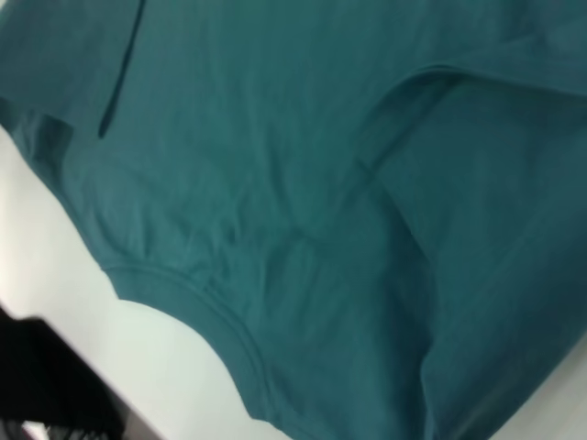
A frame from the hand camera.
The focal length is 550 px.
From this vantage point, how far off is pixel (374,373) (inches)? 10.0
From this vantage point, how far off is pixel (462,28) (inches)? 9.9
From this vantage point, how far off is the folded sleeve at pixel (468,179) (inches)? 9.5
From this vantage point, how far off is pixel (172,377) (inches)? 13.5
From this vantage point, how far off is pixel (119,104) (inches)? 16.3
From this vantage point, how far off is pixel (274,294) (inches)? 11.8
